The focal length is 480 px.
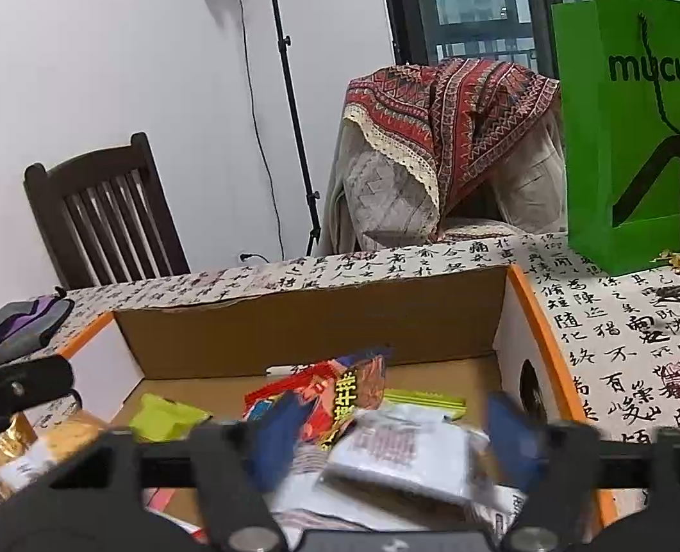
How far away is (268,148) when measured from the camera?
66.58 inches

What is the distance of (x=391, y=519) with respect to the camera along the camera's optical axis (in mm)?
121

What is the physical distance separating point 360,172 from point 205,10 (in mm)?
982

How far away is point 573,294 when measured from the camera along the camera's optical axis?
1.270 feet

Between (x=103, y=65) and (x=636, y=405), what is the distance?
123.2cm

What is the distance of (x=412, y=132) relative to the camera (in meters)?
1.00

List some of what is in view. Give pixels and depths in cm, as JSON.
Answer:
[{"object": "box", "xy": [325, 326], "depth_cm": 34.0}, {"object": "white packet", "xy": [409, 451], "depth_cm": 12.9}, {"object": "red packet", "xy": [332, 390], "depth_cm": 25.4}]

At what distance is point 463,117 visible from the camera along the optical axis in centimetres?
93.2

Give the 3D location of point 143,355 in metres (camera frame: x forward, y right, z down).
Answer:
(0.383, -0.170, 0.066)

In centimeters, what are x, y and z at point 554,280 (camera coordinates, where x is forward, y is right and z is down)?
(41.9, 20.1, 0.4)

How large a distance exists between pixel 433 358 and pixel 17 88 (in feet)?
3.06

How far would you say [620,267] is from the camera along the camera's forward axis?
39.6 cm

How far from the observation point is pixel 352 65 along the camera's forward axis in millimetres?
1625

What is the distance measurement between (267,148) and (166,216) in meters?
0.65

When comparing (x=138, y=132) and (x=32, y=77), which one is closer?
(x=32, y=77)

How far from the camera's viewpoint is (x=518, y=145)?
38.71 inches

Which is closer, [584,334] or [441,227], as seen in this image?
[584,334]

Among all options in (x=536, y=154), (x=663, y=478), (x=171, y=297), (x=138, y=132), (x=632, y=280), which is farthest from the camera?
(x=138, y=132)
